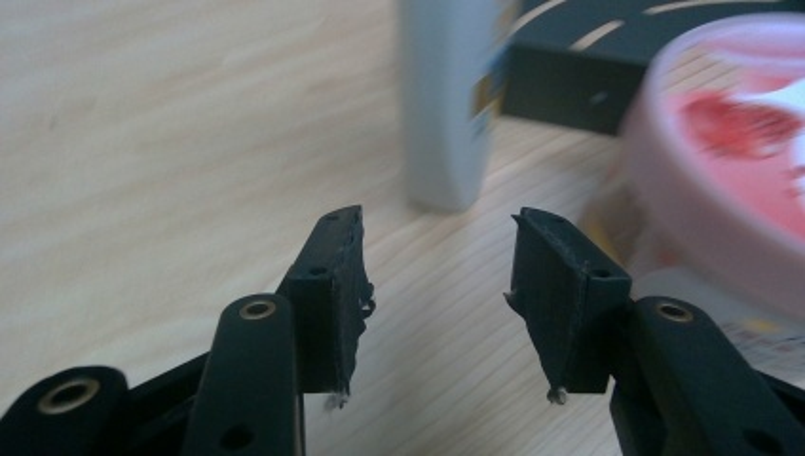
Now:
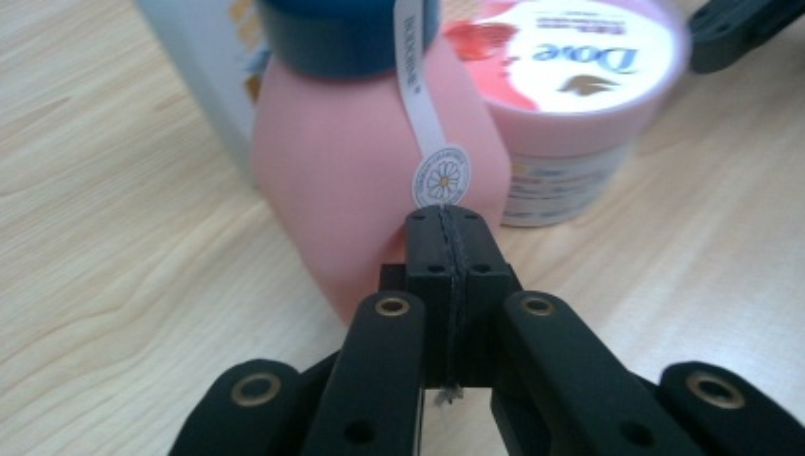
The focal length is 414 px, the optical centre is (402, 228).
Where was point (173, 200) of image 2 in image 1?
[314, 197]
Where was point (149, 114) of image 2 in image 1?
[299, 95]
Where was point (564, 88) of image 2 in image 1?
out of view
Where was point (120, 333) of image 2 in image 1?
hidden
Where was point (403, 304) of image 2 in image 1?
on the gripper
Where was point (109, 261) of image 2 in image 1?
[234, 251]
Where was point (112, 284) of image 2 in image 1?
[234, 279]
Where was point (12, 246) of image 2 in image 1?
[138, 207]
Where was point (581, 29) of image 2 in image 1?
out of view
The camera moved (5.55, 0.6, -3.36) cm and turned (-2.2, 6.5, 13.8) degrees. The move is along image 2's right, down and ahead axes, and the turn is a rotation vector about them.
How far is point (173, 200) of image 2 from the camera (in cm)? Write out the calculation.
In image 1: (314, 197)
Lens distortion: small
With the camera's turn undone = (314, 197) rotated by (2.2, -6.5, -13.8) degrees = (257, 208)
Parallax in x = 257 − 173 = 84 px
Pixels from centre = 257 − 402 = -145 px
Depth = (focal length × move right − pixels from centre × move ahead) / parallax = (414 × 5.55 − (-145) × (-3.36)) / 84 = (2297.7 − 487.2) / 84 = 1810.5 / 84 = 21.6 cm
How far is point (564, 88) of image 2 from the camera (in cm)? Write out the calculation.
In image 1: out of view, so can't triangulate
Depth ≈ 13.8 cm
